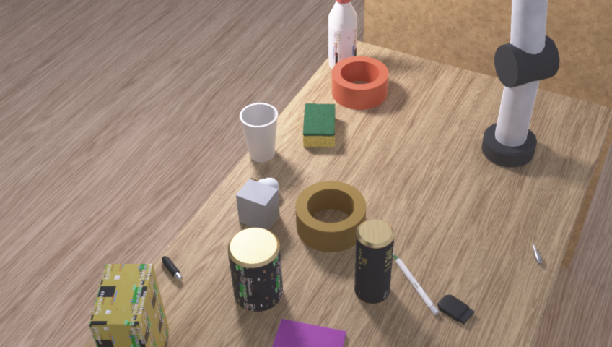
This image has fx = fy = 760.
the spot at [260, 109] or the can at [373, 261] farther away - The spot at [260, 109].
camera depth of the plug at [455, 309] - 1.10 m.
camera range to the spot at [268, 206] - 1.21 m.
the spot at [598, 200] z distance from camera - 2.11 m.
